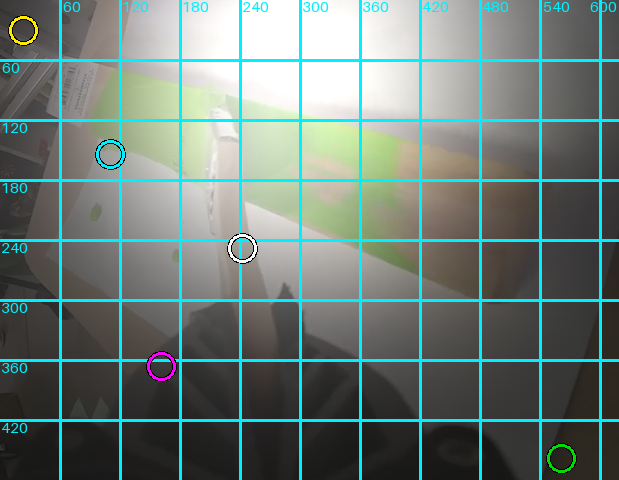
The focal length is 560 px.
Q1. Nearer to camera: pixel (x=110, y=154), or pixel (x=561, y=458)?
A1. Pixel (x=561, y=458)

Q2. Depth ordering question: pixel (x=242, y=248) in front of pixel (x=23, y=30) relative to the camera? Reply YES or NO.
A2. YES

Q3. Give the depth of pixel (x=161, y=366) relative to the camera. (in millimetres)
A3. About 97 millimetres

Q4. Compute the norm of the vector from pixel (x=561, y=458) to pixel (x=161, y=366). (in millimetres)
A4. About 119 millimetres

